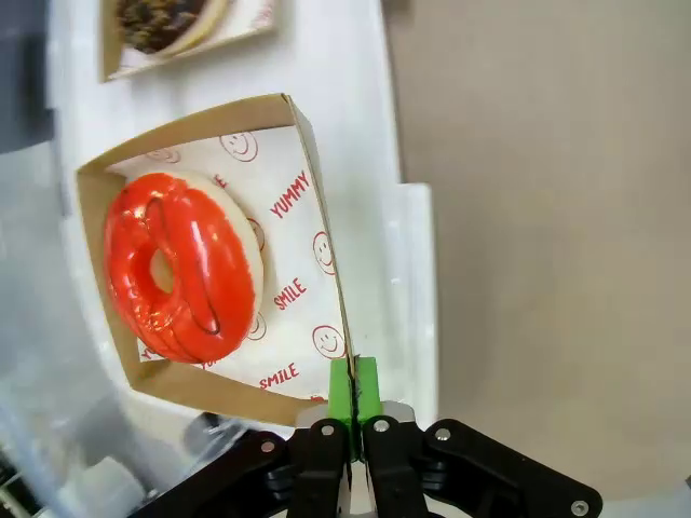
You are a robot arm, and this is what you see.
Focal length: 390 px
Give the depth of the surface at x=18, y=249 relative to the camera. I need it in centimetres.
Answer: 26.8 centimetres.
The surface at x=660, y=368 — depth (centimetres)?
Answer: 19.5 centimetres.
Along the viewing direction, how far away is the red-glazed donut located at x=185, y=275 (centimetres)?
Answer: 14.6 centimetres.
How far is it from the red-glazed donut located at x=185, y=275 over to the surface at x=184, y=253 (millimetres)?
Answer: 9 millimetres.
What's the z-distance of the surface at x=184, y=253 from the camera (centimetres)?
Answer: 14.3 centimetres.
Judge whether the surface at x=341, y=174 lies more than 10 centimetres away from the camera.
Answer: Yes.
